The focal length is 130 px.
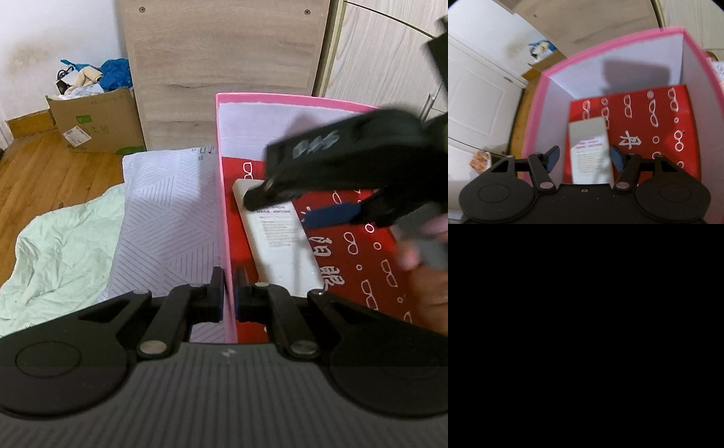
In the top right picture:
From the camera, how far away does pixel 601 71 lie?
173 mm

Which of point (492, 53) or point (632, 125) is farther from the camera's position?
point (492, 53)

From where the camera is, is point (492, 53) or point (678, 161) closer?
point (678, 161)

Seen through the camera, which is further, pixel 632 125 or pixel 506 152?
pixel 506 152

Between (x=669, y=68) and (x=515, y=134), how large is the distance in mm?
1241

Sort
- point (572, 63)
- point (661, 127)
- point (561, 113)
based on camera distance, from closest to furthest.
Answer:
point (661, 127) → point (572, 63) → point (561, 113)

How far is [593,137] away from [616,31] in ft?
1.498

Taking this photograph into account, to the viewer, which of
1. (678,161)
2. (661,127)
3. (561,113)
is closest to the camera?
(678,161)

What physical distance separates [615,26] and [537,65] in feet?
1.967

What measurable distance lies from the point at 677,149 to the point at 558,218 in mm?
150

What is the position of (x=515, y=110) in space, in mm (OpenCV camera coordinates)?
(-726, -100, 1221)

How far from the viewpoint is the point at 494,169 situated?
0.213 feet

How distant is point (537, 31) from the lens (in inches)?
29.39

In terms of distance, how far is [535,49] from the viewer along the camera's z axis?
818mm

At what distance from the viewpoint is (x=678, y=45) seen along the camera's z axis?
106 millimetres

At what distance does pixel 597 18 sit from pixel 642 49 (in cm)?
37.5

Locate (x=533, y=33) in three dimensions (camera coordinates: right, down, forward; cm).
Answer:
(-38.6, -66.1, 77.1)

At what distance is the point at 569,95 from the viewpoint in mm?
222

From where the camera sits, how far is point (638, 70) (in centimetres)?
16.1

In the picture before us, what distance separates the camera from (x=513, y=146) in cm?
104.0

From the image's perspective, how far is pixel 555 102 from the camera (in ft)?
0.622

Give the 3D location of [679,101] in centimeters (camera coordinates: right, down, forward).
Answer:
(12.8, -2.4, 13.8)

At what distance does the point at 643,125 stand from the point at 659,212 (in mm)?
131
